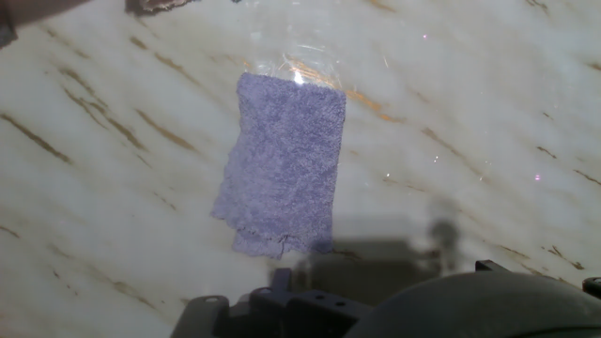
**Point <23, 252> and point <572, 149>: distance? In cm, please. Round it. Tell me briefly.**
distance from point <23, 252> to point <572, 149> is roughly 56 cm

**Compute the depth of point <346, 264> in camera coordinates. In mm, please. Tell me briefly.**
Seen from the camera, point <346, 264> lies at a depth of 428 mm.

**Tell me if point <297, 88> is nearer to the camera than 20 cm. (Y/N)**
N

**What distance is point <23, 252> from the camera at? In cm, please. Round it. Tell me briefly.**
The camera is separated from point <23, 252> by 43 cm.

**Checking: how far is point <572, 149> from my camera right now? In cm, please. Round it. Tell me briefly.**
The z-distance from the camera to point <572, 149> is 42 cm.

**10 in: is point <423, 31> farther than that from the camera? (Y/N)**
Y

